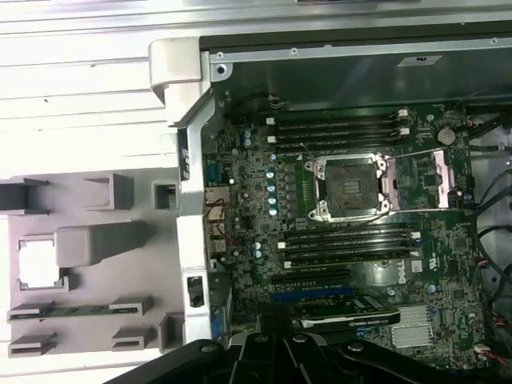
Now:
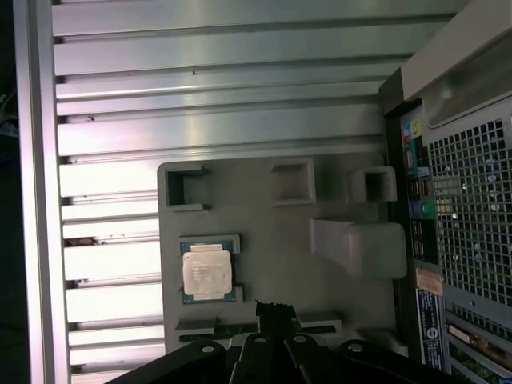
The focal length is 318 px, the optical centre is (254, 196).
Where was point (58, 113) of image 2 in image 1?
out of view
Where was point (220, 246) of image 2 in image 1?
[51, 242]
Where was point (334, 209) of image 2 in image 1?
[150, 213]
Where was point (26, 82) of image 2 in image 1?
out of view
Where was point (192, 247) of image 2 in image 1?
[28, 244]
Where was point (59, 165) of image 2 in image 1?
out of view
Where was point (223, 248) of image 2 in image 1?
[53, 245]
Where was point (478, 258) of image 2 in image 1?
hidden
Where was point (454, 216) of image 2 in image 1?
hidden
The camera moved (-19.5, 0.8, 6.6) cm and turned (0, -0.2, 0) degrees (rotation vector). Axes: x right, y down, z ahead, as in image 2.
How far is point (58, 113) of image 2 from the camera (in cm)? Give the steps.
In image 1: out of view, so can't triangulate
Estimated depth ≈ 30.5 cm
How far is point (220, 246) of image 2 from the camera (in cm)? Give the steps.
In image 1: (51, 242)
Lens distortion: small
Without the rotation = (51, 242) rotated by (0, 0.2, 0) degrees = (53, 242)
Shift in x = 53 − 220 = -167 px
Pixels from centre = 53 − 254 = -201 px
Depth = (focal length × move right − pixels from centre × move ahead) / shift = (318 × (-19.5) − (-201) × 6.6) / (-167) = (-6201 − (-1326.6)) / (-167) = -4874.4 / (-167) = 29.2 cm
